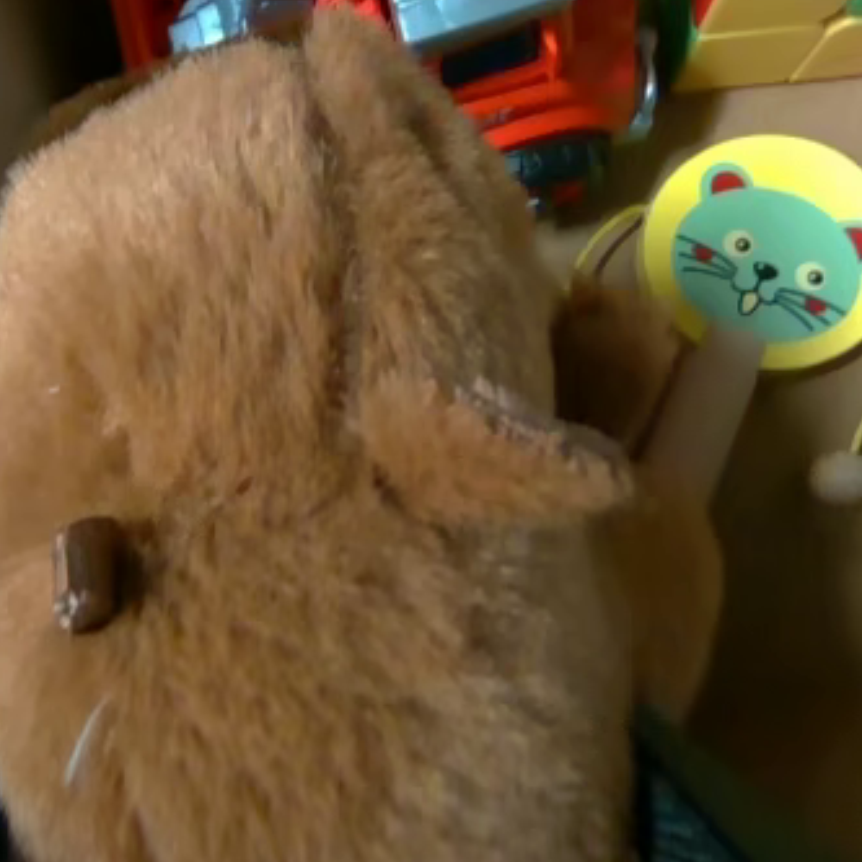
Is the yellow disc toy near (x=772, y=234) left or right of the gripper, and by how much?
Right: 0.089m

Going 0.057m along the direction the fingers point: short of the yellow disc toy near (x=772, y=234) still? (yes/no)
Yes

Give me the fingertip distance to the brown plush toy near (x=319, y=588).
0.034m

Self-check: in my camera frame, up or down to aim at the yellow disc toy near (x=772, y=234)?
Up

